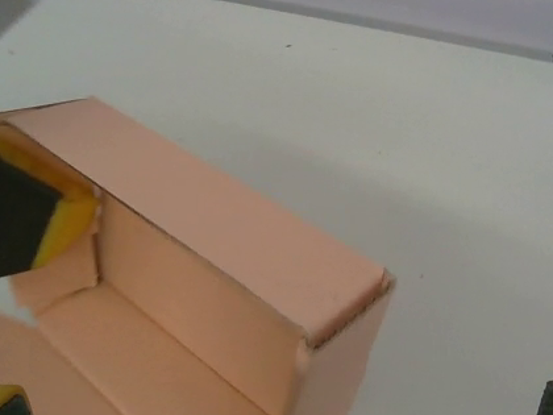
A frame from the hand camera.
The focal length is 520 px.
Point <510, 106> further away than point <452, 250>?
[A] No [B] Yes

B

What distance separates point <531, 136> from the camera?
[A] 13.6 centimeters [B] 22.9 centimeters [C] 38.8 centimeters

C

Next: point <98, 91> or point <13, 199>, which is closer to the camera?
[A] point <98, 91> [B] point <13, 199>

B

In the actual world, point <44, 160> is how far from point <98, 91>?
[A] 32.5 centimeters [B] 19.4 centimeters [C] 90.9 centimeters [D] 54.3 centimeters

A

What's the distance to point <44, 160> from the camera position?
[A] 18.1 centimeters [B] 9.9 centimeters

A

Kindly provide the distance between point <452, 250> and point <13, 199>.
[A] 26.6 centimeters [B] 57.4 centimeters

A

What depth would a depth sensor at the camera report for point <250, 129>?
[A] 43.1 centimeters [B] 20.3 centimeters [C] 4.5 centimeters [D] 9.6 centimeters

A

